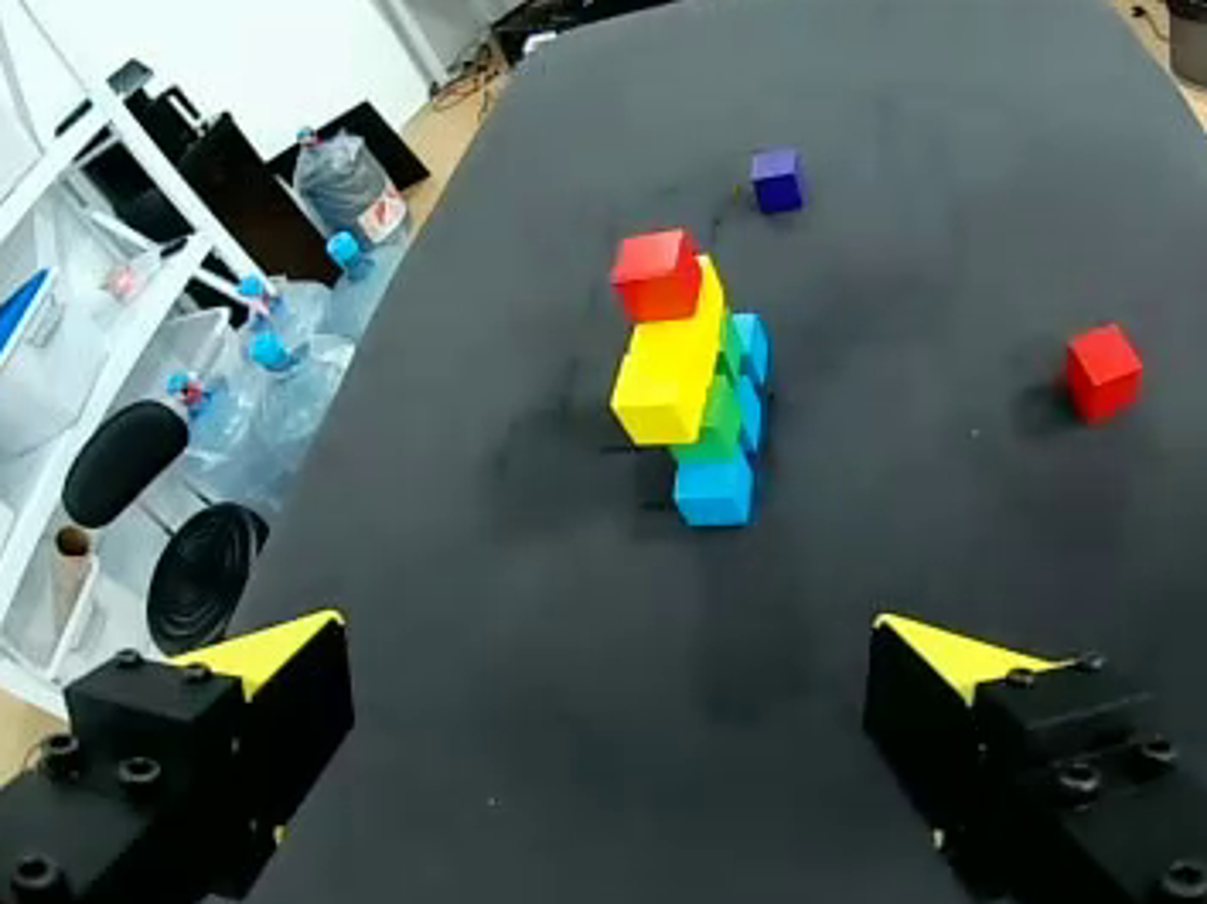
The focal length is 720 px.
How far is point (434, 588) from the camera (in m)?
0.393
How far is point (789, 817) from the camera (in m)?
0.244
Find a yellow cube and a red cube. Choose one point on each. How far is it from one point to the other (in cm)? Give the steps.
Yellow cube: at (663, 380), depth ≈ 30.7 cm
Red cube: at (1103, 363), depth ≈ 28.1 cm
Difference in the image plane ≈ 21.1 cm
Depth difference = 30.7 - 28.1 = 2.6 cm
Total distance = √(difference in the image plane² + depth difference²) = √(21.1² + 2.6²) = 21.3 cm
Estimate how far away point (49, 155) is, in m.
1.162
